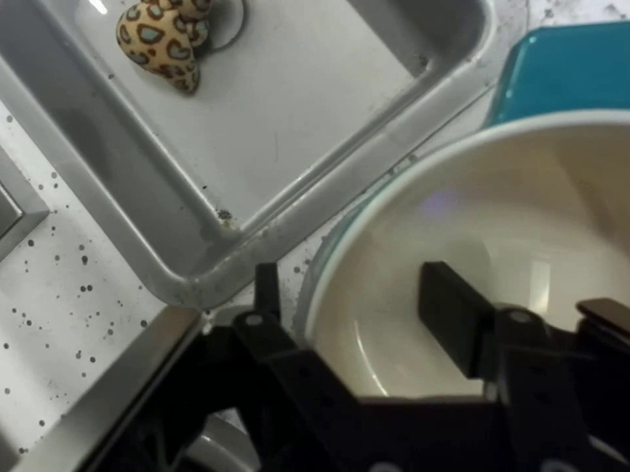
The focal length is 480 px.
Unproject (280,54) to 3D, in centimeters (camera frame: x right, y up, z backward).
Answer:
(-2.0, 10.3, -27.2)

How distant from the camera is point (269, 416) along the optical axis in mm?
98

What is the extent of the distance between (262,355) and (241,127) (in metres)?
0.203

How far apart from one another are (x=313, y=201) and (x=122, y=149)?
14.2cm

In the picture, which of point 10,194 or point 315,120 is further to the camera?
point 315,120

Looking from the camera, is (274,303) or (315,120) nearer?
(274,303)

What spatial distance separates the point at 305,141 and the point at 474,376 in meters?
0.171

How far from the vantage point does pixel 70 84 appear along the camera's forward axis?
27.7 centimetres

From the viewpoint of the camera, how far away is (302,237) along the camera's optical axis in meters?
0.207

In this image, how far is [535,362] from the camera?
10.2cm

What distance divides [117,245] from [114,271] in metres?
0.014

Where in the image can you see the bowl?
(514, 177)

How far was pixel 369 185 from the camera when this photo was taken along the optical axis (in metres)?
0.201

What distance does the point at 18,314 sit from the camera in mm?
235

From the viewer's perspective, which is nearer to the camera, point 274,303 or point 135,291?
point 274,303

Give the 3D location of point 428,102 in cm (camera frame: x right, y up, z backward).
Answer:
(4.4, 5.2, -19.2)

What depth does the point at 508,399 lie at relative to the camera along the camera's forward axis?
9.0 centimetres

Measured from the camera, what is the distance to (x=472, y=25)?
194 millimetres
